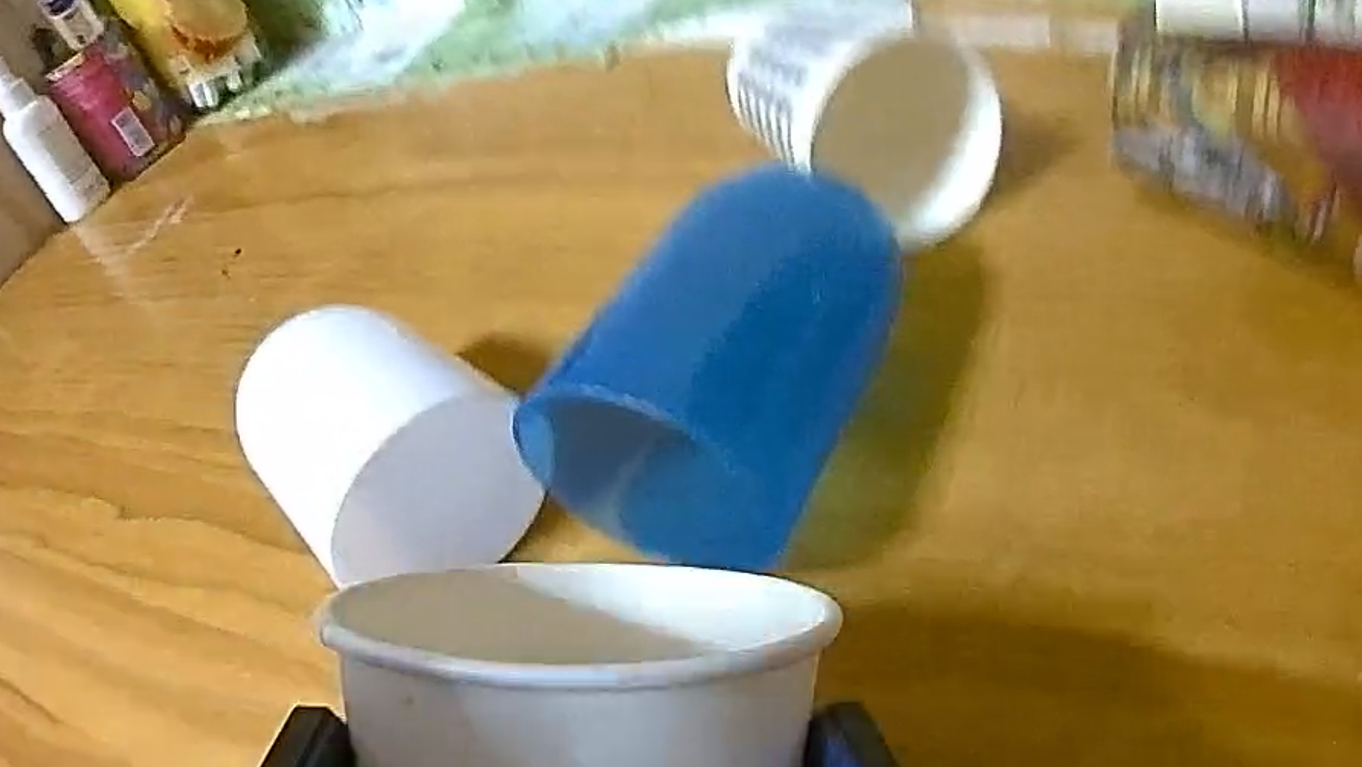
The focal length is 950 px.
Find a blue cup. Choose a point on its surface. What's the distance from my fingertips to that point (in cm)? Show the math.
Where the fingertips would meet: pixel (591, 739), depth ≈ 12.9 cm
Blue cup: pixel (690, 423), depth ≈ 18.8 cm
Ahead = object depth - fingertip depth = 18.8 - 12.9 = 5.9 cm
Right of the fingertips ≈ 2.0 cm
Down from the fingertips ≈ -4.8 cm
Distance = √(ahead² + right² + down²) = √(5.9² + 2.0² + (-4.8)²) = 7.9 cm
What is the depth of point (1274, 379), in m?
0.21
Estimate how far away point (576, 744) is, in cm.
8.9
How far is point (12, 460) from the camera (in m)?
0.40
